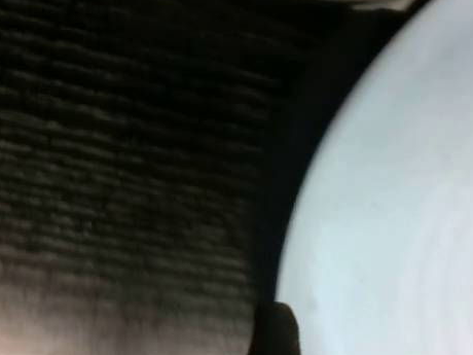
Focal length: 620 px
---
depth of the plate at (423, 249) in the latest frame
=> 174 millimeters
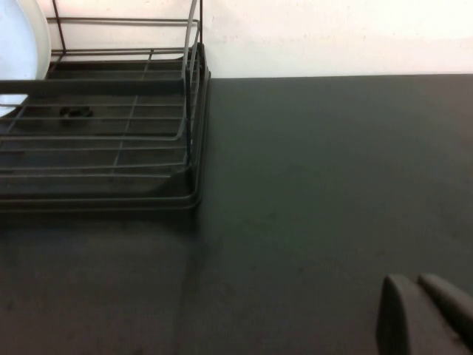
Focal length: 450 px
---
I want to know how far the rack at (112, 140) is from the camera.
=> 480 millimeters
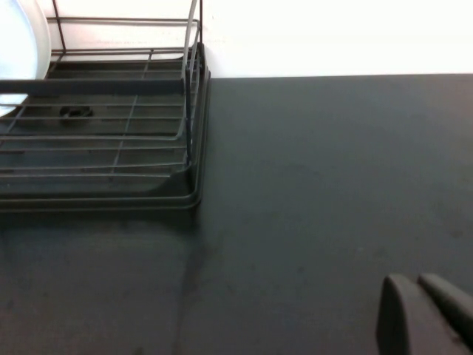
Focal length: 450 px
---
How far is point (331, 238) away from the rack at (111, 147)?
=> 245 millimeters
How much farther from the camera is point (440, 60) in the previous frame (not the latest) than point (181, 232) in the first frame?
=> 492 millimeters
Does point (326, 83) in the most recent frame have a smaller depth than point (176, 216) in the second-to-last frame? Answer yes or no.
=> no
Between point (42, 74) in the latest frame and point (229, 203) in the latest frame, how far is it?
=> 289 millimeters
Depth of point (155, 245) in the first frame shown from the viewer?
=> 165 millimeters
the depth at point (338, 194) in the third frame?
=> 441 millimeters
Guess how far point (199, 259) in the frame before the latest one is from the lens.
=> 376 millimeters
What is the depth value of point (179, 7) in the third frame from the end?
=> 155 millimeters
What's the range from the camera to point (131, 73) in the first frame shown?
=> 155 millimeters
